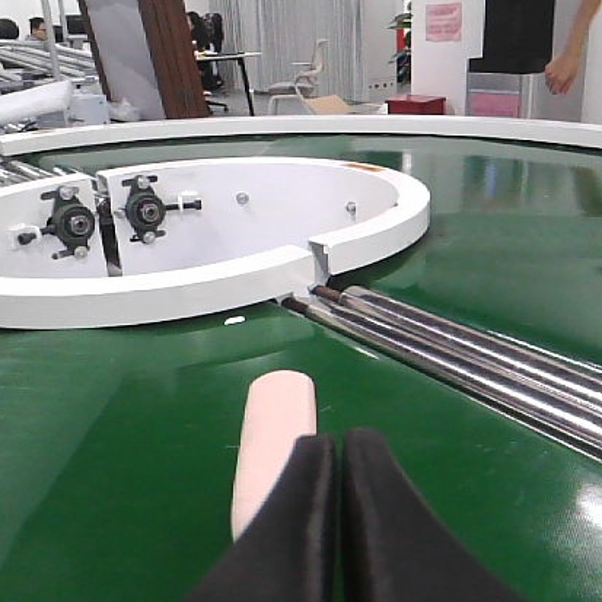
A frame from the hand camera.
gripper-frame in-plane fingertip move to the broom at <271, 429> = Left: 3.0 cm, down: 11.8 cm.
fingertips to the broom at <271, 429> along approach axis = 21.5 cm.
